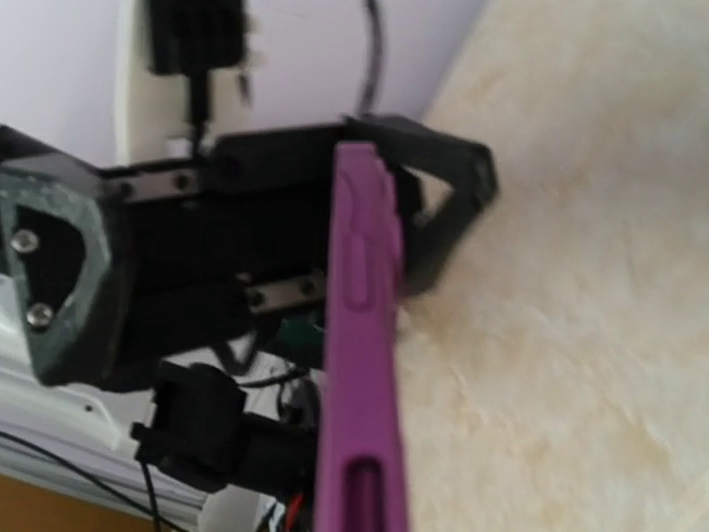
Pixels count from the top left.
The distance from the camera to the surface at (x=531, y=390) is 35 cm.
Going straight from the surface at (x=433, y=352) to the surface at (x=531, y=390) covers 12 cm.
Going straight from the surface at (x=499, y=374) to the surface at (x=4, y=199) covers 29 cm.
